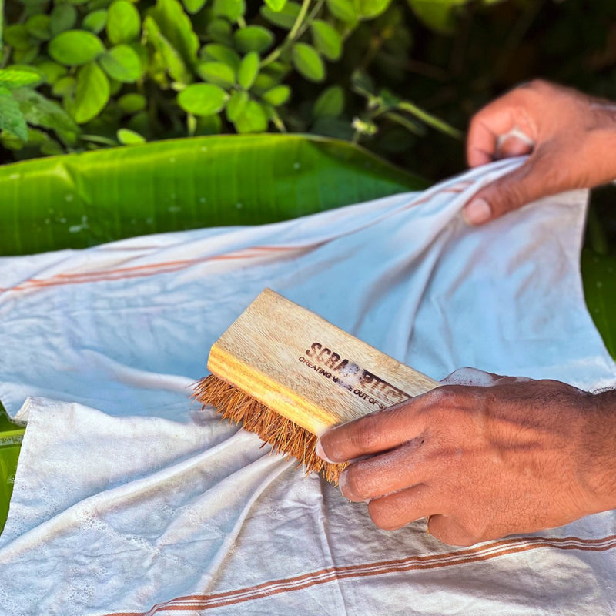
Based on the photo, the length of the laundry brush at (299, 379) is estimated at 5.1 inches.
From where the picture was taken, the laundry brush at (299, 379) is about 25.3 inches away.
The estimated depth of the green leaf at (166, 53) from the camera is 33.4 inches.
